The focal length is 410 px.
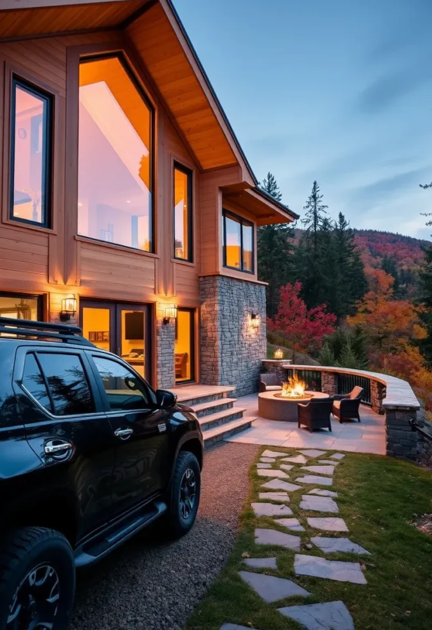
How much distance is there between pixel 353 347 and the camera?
19.1 meters

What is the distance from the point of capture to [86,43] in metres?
8.67

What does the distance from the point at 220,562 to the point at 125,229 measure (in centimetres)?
769

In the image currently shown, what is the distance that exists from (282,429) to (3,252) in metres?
6.46

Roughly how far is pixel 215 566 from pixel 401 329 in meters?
26.5

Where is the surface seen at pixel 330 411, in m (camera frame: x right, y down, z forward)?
(2.43, 2.06, 8.71)

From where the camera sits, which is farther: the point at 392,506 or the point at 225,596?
the point at 392,506

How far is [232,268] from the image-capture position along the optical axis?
12940mm

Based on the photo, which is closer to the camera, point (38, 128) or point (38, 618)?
point (38, 618)

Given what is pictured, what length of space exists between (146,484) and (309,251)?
35.3 m

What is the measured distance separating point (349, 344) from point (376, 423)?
9085mm

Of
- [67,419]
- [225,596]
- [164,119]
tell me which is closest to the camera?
[67,419]

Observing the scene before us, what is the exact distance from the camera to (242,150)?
1181 cm

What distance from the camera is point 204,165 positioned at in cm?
1206

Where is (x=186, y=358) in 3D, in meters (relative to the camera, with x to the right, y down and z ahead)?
(-0.83, 1.23, 11.58)

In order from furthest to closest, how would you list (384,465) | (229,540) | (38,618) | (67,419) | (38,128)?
1. (38,128)
2. (384,465)
3. (229,540)
4. (67,419)
5. (38,618)

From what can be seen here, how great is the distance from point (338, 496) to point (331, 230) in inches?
1545

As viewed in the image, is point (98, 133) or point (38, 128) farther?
point (98, 133)

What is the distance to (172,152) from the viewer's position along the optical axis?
11.1m

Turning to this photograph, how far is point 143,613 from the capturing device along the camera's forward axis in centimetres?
275

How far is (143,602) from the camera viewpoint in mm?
2877

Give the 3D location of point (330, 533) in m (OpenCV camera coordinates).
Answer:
(1.12, 2.16, 4.06)

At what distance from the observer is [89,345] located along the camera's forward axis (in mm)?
3080
